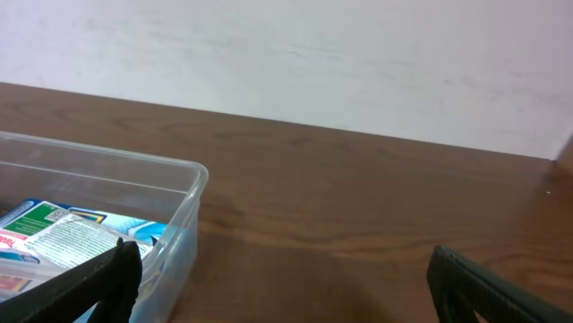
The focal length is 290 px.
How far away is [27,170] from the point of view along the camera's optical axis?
28.8cm

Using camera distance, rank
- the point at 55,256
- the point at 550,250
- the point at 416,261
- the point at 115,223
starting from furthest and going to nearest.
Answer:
the point at 550,250 > the point at 416,261 > the point at 115,223 > the point at 55,256

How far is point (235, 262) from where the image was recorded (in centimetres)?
29.9

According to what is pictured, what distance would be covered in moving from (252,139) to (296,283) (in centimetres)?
30.6

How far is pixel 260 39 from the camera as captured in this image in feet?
1.742

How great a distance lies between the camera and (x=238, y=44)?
53.7cm

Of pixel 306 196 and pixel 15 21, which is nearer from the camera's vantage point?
pixel 306 196

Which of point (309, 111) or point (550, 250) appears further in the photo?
point (309, 111)

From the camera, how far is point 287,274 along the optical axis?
0.967 feet

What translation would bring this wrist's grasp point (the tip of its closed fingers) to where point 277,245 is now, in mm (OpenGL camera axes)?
(-7, -61, -232)

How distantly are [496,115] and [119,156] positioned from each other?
659 mm

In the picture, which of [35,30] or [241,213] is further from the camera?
[35,30]

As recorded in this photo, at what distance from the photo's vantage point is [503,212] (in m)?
0.434

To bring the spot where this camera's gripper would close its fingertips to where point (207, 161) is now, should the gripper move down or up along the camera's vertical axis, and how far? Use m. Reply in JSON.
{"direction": "up", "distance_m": 0.033}

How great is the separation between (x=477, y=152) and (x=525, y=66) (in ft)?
0.587

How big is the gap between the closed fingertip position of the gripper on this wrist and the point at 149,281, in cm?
11.9

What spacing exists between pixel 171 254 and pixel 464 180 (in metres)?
0.494

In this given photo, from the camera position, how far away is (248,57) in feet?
1.801

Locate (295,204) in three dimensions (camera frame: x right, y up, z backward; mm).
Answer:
(16, -59, -392)

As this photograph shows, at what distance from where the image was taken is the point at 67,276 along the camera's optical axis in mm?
68

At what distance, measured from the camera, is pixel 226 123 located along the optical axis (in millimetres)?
587

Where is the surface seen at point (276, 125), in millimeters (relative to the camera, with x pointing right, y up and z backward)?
(-16, 73, -607)

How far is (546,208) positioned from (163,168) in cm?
56.8

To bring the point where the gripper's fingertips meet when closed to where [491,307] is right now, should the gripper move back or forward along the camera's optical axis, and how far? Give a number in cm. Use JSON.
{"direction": "back", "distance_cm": 2.7}

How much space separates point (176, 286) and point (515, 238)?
1.397ft

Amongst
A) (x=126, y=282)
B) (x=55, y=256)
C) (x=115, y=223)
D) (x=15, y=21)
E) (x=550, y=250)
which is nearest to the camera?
(x=126, y=282)

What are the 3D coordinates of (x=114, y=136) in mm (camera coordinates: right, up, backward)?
(-286, 39, -486)
